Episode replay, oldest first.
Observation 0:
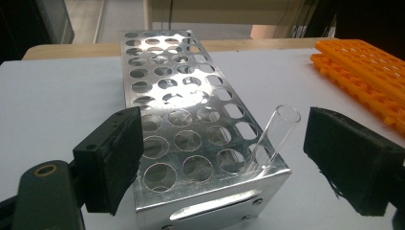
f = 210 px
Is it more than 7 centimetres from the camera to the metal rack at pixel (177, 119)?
yes
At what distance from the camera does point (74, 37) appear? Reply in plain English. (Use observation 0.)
About 186.1 centimetres from the camera.
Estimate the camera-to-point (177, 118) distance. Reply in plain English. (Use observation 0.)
Approximately 16.3 centimetres.
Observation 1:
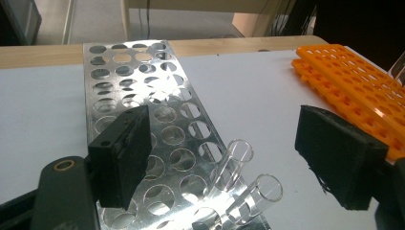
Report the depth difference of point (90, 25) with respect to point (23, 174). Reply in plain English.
Looks like 160.4 centimetres.
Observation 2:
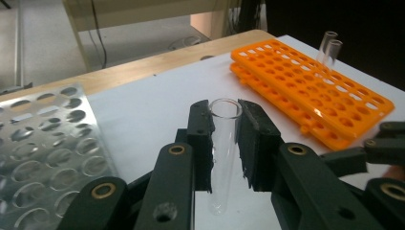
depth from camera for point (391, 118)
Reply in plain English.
I'd say 34.9 centimetres.
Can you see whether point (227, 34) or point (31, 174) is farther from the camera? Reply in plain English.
Point (227, 34), it's more distant.
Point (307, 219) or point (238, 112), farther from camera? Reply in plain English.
Farther: point (238, 112)
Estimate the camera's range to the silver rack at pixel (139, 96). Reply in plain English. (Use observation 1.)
Approximately 19.3 centimetres.
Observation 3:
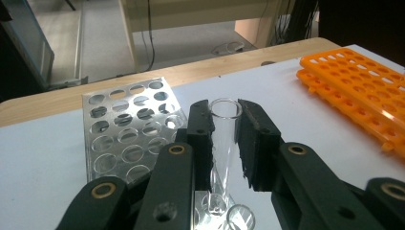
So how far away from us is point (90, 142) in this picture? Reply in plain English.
I'd say 19.5 centimetres.
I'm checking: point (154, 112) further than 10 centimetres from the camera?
yes
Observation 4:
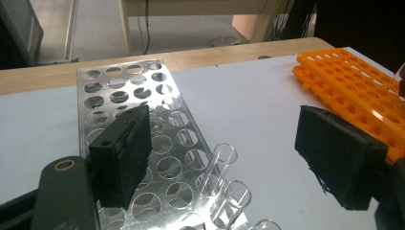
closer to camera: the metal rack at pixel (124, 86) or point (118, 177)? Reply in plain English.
The closer one is point (118, 177).
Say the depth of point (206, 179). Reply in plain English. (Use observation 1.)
It's about 14.6 centimetres away.
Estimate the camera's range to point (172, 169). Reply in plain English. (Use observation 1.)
Maybe 14.7 centimetres.
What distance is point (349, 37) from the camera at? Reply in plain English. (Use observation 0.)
Looks like 125.4 centimetres.
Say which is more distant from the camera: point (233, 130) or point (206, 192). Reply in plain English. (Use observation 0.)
Point (233, 130) is the farther one.
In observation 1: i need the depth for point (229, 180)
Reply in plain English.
That's 15.0 centimetres.
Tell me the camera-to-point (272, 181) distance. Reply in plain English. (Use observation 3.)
8.4 centimetres, roughly.
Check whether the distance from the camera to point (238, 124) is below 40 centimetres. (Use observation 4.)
yes
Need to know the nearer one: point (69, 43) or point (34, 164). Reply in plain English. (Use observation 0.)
Should be point (34, 164).
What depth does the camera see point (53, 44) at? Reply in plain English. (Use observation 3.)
Close to 198.1 centimetres.
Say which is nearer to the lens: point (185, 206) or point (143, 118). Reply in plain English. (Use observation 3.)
Going with point (185, 206).
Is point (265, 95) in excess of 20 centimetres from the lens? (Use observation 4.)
yes
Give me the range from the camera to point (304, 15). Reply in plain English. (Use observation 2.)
That's 115.2 centimetres.
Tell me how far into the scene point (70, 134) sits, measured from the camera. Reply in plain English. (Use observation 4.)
26.1 centimetres or so.
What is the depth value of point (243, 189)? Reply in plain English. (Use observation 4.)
Around 11.8 centimetres.
